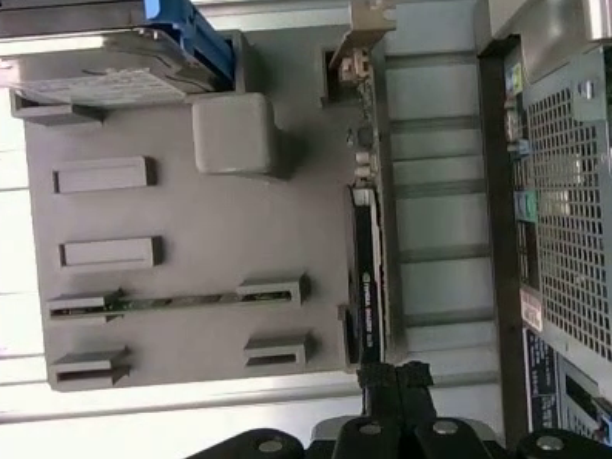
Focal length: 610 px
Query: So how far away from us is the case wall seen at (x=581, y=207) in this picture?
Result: 24.0 centimeters
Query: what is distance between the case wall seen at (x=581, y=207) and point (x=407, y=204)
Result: 13.8 centimeters
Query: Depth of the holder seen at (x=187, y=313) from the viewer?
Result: 37.5 centimeters
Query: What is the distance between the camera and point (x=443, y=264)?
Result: 36.8 centimeters
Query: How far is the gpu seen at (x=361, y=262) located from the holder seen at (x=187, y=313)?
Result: 13.3 centimeters
